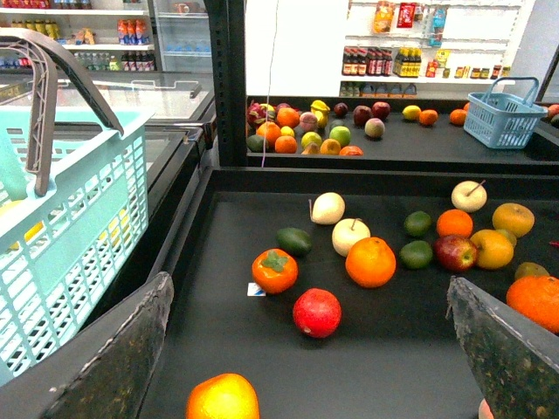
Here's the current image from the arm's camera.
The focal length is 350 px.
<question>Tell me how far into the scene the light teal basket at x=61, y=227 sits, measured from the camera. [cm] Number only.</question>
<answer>33.0</answer>
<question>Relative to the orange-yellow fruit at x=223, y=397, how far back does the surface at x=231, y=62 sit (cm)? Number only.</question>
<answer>45.1</answer>
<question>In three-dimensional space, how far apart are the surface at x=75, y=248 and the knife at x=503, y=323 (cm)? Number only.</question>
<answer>knife not found</answer>
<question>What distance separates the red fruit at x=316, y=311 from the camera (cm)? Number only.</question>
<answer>56.8</answer>
